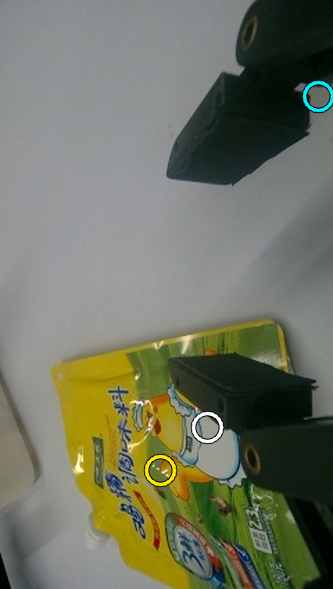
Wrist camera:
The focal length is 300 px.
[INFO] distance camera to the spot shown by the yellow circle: 16 centimetres.
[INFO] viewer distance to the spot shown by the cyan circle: 10 centimetres.
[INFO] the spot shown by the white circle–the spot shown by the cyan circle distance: 14 centimetres.
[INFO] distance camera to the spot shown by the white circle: 14 centimetres.
